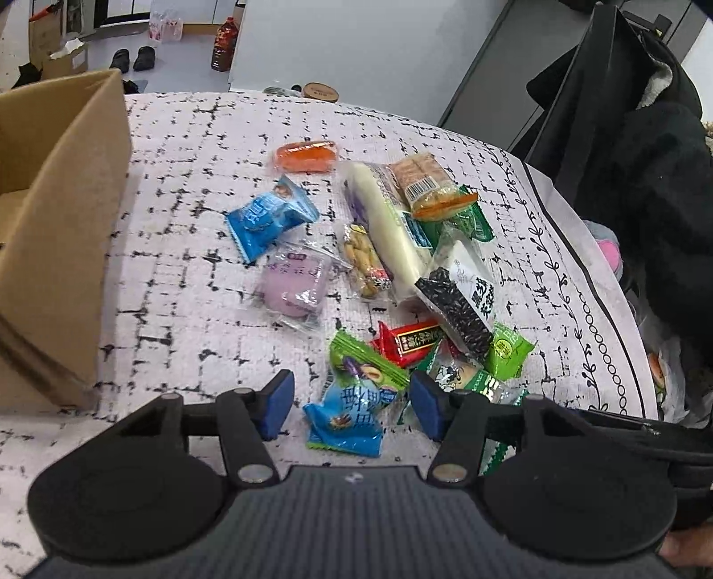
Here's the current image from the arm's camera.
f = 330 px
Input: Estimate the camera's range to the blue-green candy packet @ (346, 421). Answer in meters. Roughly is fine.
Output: About 0.15 meters.
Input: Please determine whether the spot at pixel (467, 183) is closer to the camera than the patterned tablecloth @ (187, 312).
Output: No
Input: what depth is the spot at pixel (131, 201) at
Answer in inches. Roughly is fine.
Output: The depth is 8 inches.
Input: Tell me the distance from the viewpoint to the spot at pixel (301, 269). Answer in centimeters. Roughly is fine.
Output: About 19 centimeters from the camera.
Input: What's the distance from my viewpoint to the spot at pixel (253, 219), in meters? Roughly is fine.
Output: That's 0.20 meters.
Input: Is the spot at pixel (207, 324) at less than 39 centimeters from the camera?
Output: Yes
